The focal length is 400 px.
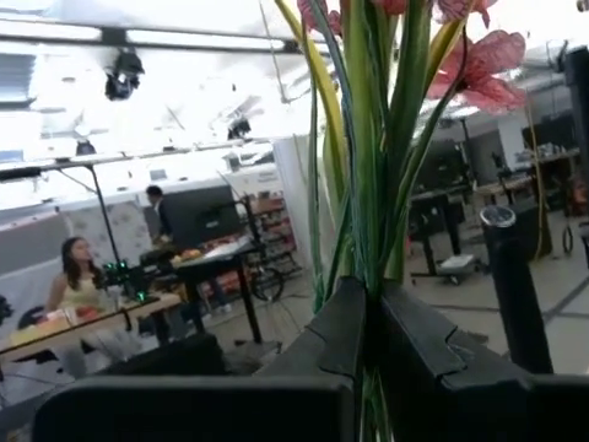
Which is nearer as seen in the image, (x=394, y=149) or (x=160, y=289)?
(x=394, y=149)

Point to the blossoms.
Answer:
[480, 64]

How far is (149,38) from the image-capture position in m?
2.395

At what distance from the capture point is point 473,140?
4.308 metres

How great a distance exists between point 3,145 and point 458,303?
429.0cm

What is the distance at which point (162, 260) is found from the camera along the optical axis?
316.0 centimetres

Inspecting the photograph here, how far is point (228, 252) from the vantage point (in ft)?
9.866

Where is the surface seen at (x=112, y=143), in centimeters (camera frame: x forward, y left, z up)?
(434.2, 188.6, 81.3)

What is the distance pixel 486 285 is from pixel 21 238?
3932mm

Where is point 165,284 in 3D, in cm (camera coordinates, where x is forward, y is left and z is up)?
(295.3, 92.1, -45.5)

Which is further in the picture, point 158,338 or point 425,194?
point 425,194

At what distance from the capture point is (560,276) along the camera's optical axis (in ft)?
10.441

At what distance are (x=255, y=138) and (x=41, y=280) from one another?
2.894 metres

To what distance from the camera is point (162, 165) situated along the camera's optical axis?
4596 mm

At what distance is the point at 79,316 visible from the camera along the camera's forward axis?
8.347 ft

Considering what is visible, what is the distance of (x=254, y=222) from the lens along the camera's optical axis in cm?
321.6

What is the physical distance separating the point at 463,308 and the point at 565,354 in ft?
3.587

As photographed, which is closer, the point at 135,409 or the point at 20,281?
the point at 135,409
